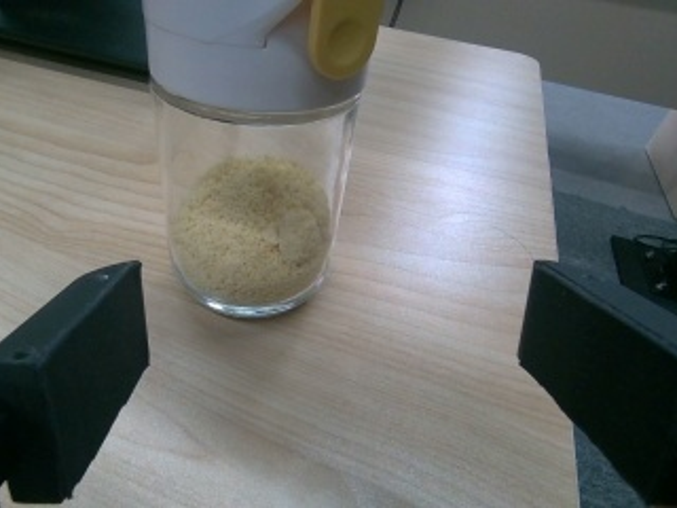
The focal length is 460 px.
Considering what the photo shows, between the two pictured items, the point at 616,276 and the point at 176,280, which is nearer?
the point at 176,280

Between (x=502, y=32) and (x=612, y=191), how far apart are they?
2.271ft

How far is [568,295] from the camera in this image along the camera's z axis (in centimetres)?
8.9

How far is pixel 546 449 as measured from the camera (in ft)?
0.486

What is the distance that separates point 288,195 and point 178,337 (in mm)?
67

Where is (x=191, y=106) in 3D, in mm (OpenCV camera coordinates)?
(-37, -37, 111)

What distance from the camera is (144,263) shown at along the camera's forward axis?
0.179 metres

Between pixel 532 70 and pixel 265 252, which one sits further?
pixel 532 70

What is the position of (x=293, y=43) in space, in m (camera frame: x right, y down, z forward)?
(-0.010, -0.045, 0.097)

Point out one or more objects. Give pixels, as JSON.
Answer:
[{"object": "clear round glass shaker", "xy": [257, 185]}]

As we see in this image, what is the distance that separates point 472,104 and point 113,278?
0.327 m

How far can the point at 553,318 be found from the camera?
9.2 centimetres

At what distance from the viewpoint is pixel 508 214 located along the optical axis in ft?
0.802

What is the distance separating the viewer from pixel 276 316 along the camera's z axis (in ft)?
0.554

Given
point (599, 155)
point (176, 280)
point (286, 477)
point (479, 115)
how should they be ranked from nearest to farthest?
point (286, 477), point (176, 280), point (479, 115), point (599, 155)

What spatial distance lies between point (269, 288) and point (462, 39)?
4.980ft

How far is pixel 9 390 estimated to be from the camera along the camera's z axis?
0.189 feet

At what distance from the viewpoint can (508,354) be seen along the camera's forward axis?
6.88 inches
